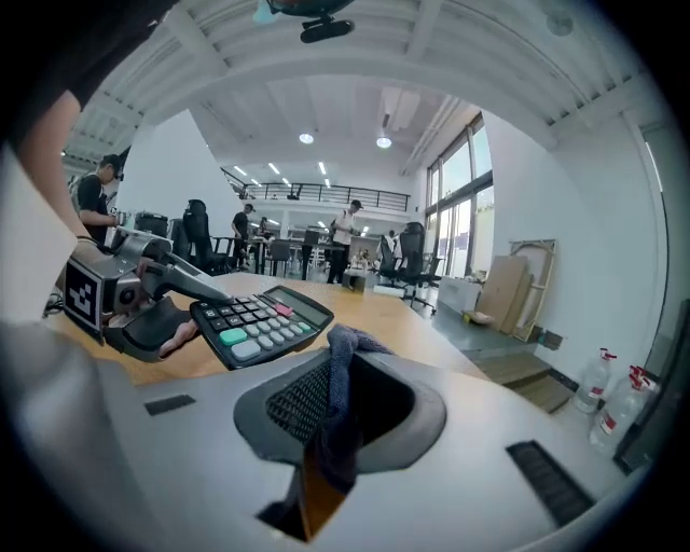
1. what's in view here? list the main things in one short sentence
A calculator on a wooden table, a gripper with a black-and-white marker, office chairs, several people, large windows and some clear bottles.
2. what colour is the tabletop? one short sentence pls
The tabletop is a light wood brown.
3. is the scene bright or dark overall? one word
Bright
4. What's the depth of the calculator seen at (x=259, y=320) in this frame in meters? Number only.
0.16
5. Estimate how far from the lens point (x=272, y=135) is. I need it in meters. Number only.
4.73
